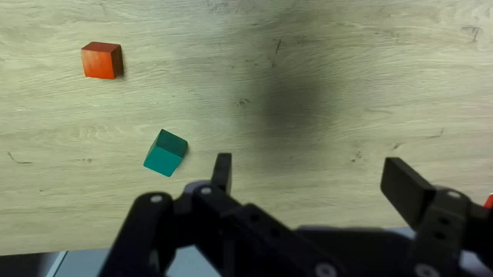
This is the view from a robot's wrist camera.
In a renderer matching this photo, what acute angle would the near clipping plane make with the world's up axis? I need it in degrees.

roughly 56°

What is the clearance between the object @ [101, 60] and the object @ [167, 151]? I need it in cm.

roughly 11 cm

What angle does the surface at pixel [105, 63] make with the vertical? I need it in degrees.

roughly 89°

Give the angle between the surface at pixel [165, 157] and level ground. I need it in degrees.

roughly 15°

